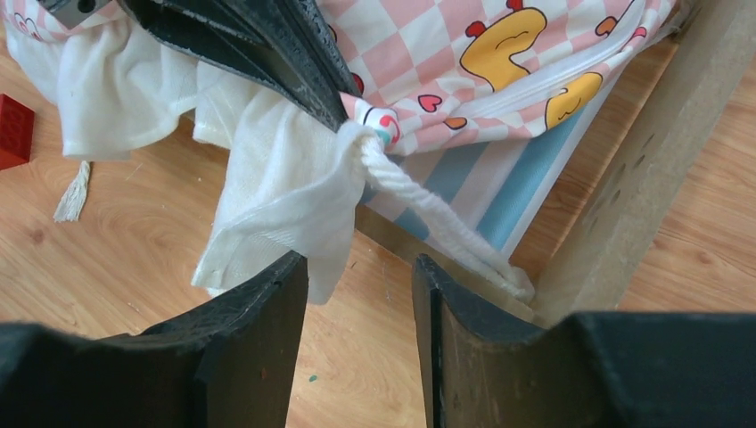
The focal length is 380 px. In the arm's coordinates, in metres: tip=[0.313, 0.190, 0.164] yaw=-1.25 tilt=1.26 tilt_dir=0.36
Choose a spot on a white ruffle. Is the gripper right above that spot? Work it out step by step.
White ruffle: at (277, 178)
Going straight down, the gripper lands at: (394, 308)
Error right in the image ≈ -0.026 m
Error up in the image ≈ 0.026 m
Image right, in the arm's axes = (cos(yaw), sin(yaw)) = (cos(-1.25), sin(-1.25)) = (0.315, -0.949)
Image up, in the arm's axes = (-sin(yaw), cos(yaw)) = (0.949, 0.315)
Move = error right × image right + error up × image up = -0.026 × (0.315, -0.949) + 0.026 × (0.949, 0.315) = (0.016, 0.033) m
Goal = tip + move = (0.313, 0.190) + (0.016, 0.033) = (0.329, 0.223) m
Distance to move = √(0.016² + 0.033²) = 0.037 m
Lined up (within 0.02 m)? 0.037 ≥ 0.02, so no
